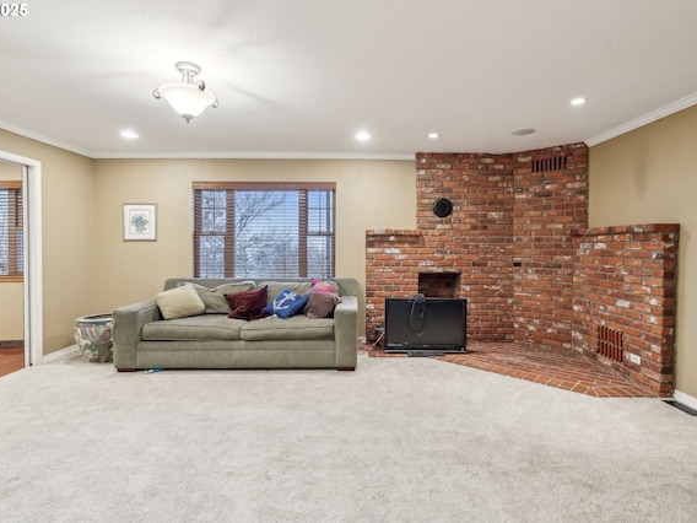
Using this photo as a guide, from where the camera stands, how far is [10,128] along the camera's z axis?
376 cm

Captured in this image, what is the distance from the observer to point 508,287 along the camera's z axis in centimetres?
464

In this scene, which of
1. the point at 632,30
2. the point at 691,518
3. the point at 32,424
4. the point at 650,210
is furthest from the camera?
the point at 650,210

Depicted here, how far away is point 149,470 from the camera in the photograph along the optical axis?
2.03m

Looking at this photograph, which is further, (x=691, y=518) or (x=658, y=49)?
(x=658, y=49)

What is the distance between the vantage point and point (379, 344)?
4521mm

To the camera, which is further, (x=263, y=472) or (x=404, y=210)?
(x=404, y=210)

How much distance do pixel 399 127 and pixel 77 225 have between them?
13.3ft

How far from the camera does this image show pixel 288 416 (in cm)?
265

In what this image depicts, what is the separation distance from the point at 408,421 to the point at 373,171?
3217mm

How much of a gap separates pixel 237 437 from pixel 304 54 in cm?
249

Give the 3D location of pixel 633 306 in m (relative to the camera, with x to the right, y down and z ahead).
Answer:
(2.64, 0.41, 3.23)

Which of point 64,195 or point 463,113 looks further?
point 64,195

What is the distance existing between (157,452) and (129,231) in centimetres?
348

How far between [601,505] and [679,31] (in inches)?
101

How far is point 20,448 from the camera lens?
228 cm

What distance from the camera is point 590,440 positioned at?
2.25 metres

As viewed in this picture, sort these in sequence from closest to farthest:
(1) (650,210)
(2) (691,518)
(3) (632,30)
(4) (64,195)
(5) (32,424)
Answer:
1. (2) (691,518)
2. (3) (632,30)
3. (5) (32,424)
4. (1) (650,210)
5. (4) (64,195)

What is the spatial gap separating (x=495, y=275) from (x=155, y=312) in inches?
160

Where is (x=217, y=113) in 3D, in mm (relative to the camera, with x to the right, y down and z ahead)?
(-1193, -1358, 3389)

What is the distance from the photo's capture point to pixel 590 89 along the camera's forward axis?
2722 mm

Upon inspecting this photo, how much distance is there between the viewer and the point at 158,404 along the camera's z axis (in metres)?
2.90

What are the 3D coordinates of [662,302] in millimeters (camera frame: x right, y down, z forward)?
(2644, 347, 2935)
